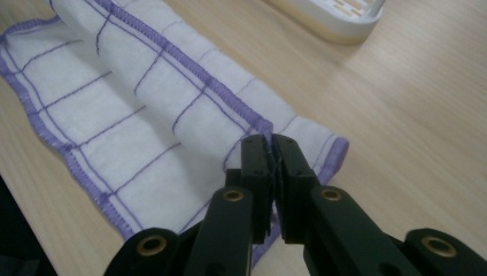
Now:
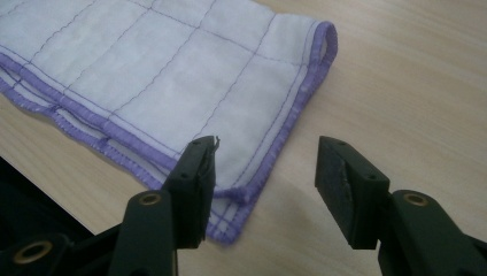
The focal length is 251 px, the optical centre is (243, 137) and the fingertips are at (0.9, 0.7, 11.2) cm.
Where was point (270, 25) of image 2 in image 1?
[290, 123]
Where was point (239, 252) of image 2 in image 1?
out of view
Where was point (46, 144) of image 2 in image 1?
[50, 180]
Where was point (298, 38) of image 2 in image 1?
[316, 141]
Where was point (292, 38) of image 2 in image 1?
[310, 139]
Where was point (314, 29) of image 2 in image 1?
[332, 140]
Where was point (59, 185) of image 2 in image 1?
[48, 228]
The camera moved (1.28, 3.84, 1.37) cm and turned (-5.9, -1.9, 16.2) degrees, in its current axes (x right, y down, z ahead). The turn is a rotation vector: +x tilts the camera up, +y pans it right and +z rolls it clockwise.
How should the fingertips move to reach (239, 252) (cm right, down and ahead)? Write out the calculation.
Same point in image 1: out of view, so can't triangulate
Estimated depth ≈ 12.0 cm
Right of the camera = (x - centre x) · depth / focal length = (239 - 243) · 12.0 / 251 = -0.2 cm
Down from the camera = (y - centre y) · depth / focal length = (252 - 137) · 12.0 / 251 = 5.5 cm
Offset = (right, down, depth) - fingertips = (-0.2, 5.5, 12.0) - (0.9, 0.7, 11.2) = (-1.1, 4.8, 0.8) cm
Between the fingers? no
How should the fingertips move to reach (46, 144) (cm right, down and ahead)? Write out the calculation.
Same point in image 1: (50, 180)
Lens distortion: small
Without the rotation = (50, 180) rotated by (5.9, 1.9, -16.2) degrees = (82, 202)
Shift in y = 202 - 144 = 58 px
Pixels from centre = 202 - 137 = 65 px
Depth = (focal length · move down - pixels from centre · move ahead) / shift = (251 · 3.84 - 65 · 1.37) / 58 = (963.84 - 89.05) / 58 = 874.79 / 58 = 15.1 cm
Right of the camera ≈ -12.0 cm
Down from the camera ≈ 0.4 cm
Offset = (right, down, depth) - fingertips = (-12.0, 0.4, 15.1) - (0.9, 0.7, 11.2) = (-12.9, -0.3, 3.9) cm
Between the fingers? no
